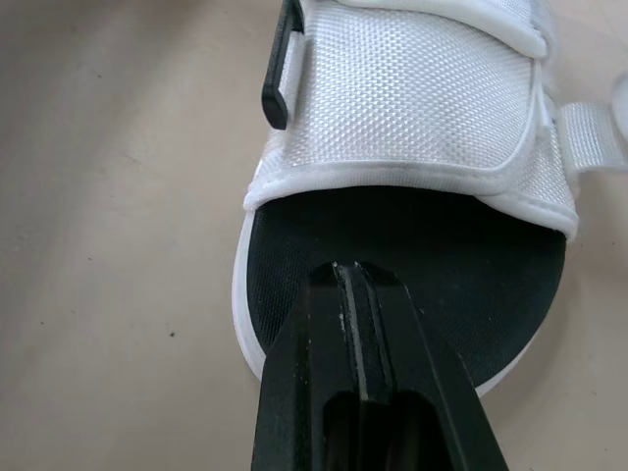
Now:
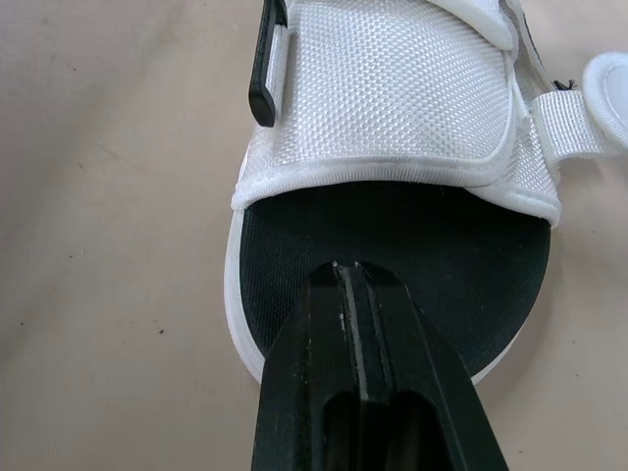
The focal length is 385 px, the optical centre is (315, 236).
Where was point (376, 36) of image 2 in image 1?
[390, 44]
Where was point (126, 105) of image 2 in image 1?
[146, 111]
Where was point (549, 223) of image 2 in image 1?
[564, 235]
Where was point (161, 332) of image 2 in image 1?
[172, 334]
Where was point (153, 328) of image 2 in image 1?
[164, 330]
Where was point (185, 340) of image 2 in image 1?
[196, 344]
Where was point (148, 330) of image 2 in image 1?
[161, 332]
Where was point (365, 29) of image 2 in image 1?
[380, 37]
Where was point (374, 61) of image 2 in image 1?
[387, 68]
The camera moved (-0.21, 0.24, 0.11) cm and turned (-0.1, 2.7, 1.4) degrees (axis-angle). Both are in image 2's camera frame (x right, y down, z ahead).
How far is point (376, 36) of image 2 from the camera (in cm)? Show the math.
In image 1: (390, 44)
Lens distortion: small
Corrected for the turn = (390, 44) rotated by (0.1, -2.7, -1.4) degrees = (367, 43)
Shift in x = 367 - 376 = -9 px, too small to triangulate
Depth by eye ≈ 10.1 cm
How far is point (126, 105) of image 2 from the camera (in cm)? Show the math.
In image 1: (146, 111)
Lens distortion: small
Corrected for the turn = (146, 111) rotated by (0.1, -2.7, -1.4) degrees = (121, 112)
Shift in y = 112 - 105 = 7 px, too small to triangulate
Depth by eye ≈ 13.9 cm
